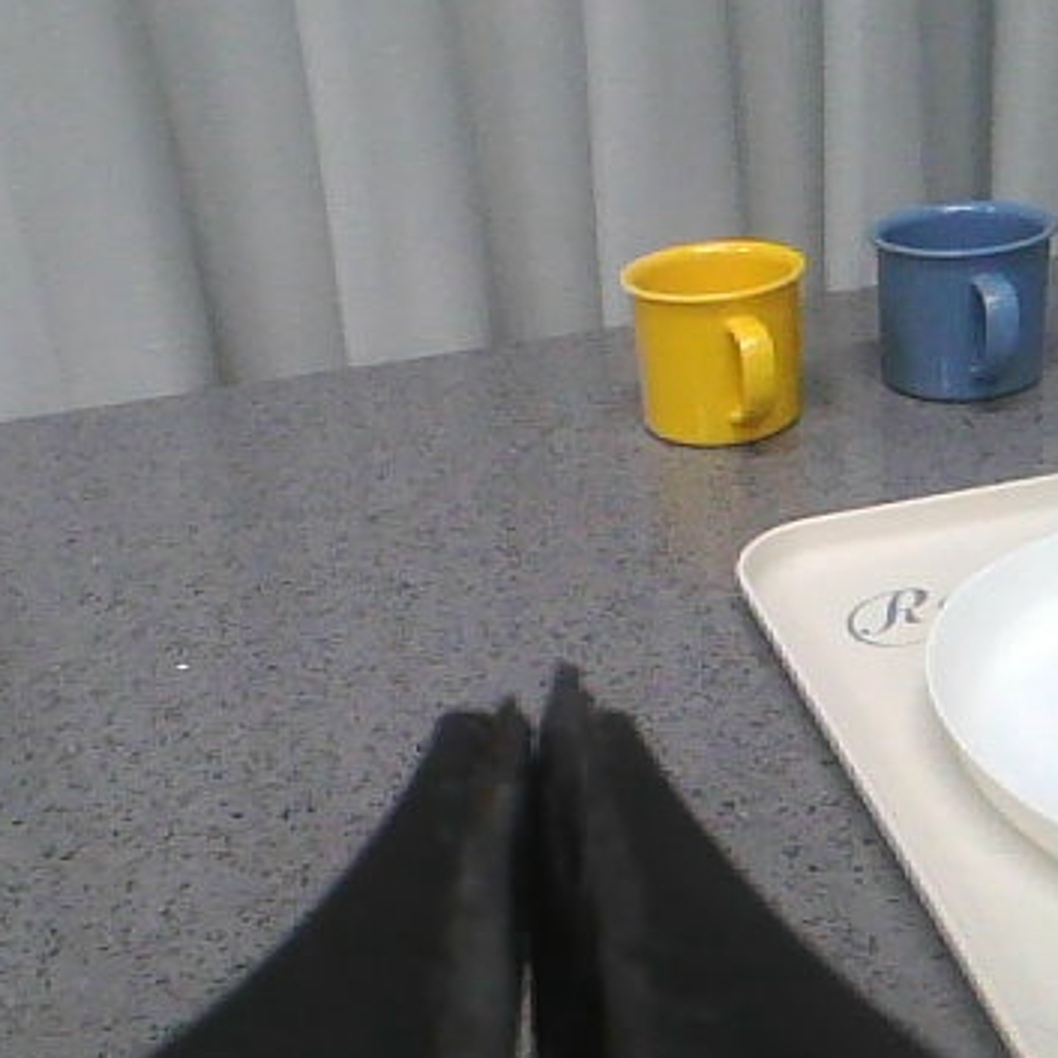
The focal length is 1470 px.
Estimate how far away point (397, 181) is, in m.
0.74
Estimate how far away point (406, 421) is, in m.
0.69
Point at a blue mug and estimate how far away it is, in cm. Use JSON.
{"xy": [963, 265], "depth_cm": 60.6}
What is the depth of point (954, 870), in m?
0.36
